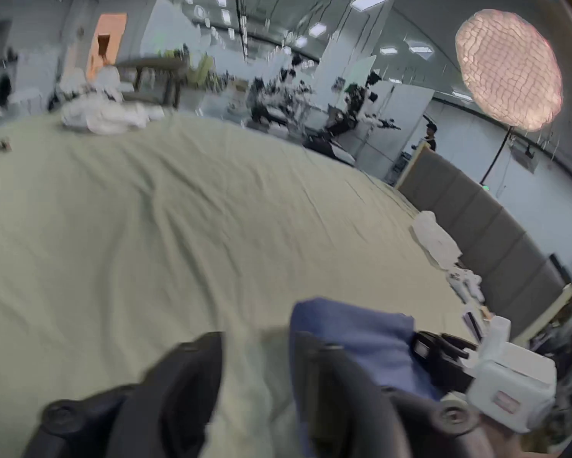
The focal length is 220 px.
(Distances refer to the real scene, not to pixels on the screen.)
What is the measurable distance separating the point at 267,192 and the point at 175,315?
0.33m

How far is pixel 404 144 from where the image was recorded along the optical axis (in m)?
2.58

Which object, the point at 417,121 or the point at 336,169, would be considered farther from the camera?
the point at 417,121

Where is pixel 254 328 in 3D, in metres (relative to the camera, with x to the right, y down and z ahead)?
(-0.031, 0.103, 0.208)

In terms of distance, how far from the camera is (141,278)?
0.613 feet

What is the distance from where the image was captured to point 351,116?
255.9 centimetres

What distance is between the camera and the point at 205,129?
0.68 meters

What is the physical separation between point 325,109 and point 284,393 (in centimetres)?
422.7

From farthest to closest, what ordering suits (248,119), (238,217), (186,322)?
(248,119), (238,217), (186,322)

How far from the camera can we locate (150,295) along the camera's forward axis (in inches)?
7.02

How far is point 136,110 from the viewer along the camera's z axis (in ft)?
1.77

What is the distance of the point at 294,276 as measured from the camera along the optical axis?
0.30m

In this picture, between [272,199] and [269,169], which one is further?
[269,169]

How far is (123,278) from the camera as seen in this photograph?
175 mm

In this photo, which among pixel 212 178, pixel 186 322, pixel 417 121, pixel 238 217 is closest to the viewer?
pixel 186 322

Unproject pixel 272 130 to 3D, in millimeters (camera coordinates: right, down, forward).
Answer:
(-181, -1613, 3324)

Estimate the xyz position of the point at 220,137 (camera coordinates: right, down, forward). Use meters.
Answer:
(-0.212, -0.311, 0.666)

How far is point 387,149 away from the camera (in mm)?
2889

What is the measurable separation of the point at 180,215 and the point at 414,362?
405mm

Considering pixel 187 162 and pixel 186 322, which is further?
pixel 187 162

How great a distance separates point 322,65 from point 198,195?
6.19 m

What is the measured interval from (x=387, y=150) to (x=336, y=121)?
0.90m

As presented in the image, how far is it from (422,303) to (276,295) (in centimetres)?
35.8
